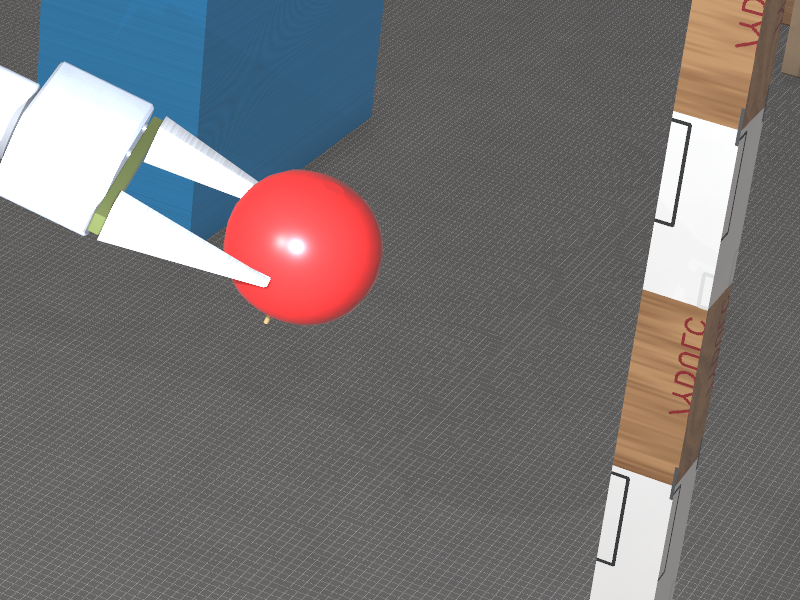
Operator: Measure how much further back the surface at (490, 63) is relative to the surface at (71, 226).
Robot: 2.61 m
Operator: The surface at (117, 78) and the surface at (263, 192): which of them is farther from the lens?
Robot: the surface at (117, 78)
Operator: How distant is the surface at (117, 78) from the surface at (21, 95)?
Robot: 1.93 m
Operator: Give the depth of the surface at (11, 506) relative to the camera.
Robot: 2.69 m
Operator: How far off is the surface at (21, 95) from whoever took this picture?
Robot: 1.23 m
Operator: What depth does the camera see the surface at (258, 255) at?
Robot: 1.22 m
